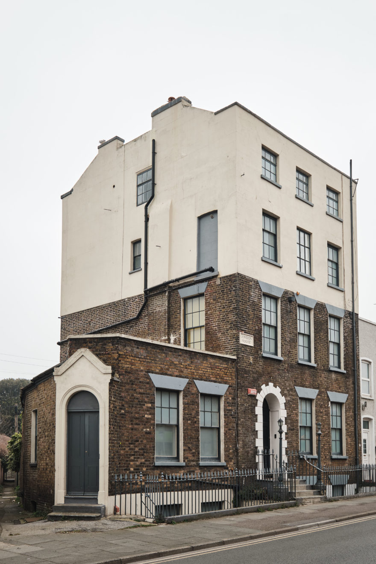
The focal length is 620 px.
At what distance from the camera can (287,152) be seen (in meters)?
24.8

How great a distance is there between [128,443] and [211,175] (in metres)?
10.6

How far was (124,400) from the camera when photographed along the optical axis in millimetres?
16797

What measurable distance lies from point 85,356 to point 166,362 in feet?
9.06

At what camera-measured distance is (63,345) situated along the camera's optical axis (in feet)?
86.1

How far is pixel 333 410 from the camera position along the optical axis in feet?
84.0

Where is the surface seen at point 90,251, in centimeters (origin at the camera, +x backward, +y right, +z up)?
(-2764, -435, 137)

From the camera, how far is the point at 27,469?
2180cm

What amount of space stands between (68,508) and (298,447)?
33.0ft

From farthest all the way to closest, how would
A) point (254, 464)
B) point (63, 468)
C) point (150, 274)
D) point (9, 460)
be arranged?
point (9, 460) > point (150, 274) > point (254, 464) > point (63, 468)

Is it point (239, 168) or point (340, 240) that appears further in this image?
point (340, 240)

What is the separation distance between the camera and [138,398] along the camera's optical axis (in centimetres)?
1725

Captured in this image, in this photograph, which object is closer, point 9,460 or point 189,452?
point 189,452

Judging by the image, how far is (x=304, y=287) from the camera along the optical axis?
24.7 meters

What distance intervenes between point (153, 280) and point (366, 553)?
14724mm

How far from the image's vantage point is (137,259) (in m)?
25.6

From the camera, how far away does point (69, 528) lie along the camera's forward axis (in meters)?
14.3

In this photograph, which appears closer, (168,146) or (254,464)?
(254,464)

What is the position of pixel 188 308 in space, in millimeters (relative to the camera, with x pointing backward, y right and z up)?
(-22891, 8, -974)

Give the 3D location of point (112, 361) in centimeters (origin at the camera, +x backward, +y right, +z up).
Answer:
(-1667, -204, -215)

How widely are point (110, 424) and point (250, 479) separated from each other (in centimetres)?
625

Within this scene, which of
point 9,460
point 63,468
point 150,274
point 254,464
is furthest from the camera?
point 9,460

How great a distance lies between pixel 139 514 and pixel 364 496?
10.9 metres
